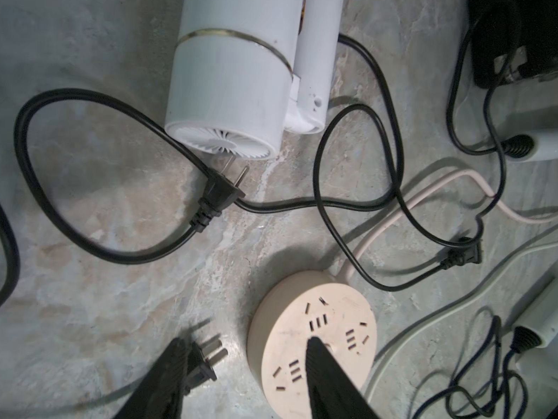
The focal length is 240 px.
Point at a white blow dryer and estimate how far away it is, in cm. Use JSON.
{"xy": [253, 68], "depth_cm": 10.9}
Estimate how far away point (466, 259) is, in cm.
26.0
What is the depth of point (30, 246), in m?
0.142
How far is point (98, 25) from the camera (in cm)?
14.3
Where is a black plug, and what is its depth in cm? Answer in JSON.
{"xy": [459, 256], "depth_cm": 25.7}
